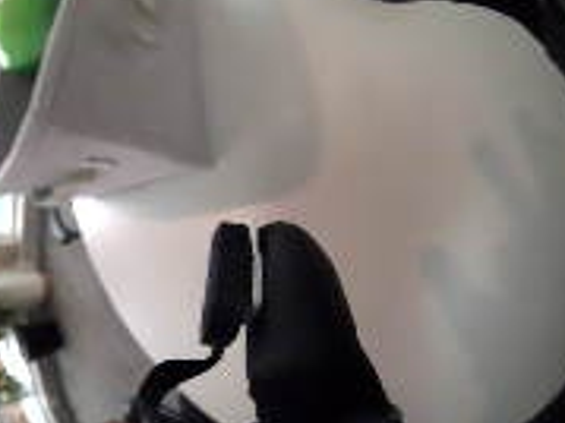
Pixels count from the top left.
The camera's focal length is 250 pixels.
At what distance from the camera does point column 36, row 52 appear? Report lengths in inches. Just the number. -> 5.1
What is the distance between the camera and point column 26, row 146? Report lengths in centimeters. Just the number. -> 7.0
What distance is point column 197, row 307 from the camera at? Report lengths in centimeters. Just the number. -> 20.7
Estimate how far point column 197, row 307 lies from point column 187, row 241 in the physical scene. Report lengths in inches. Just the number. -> 2.4
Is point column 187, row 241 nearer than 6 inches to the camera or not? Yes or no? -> No.
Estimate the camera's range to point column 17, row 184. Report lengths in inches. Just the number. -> 4.1
